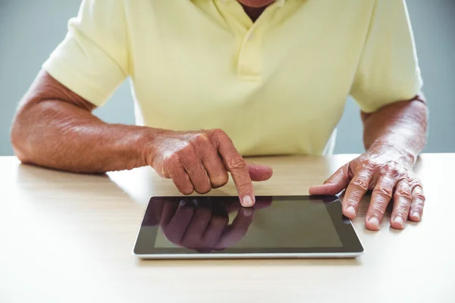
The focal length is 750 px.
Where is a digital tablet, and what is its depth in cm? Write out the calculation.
Pixel: (246, 229)
Edges: (139, 229), (353, 229)
Apparent size = 353 - 139 = 214 px
Real size ≈ 23.5 cm
Depth = focal length × real size / apparent size = 750 × 23.5 / 214 = 82.4 cm
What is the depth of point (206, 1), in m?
1.093
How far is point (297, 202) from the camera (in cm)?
89.1
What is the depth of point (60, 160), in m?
1.029
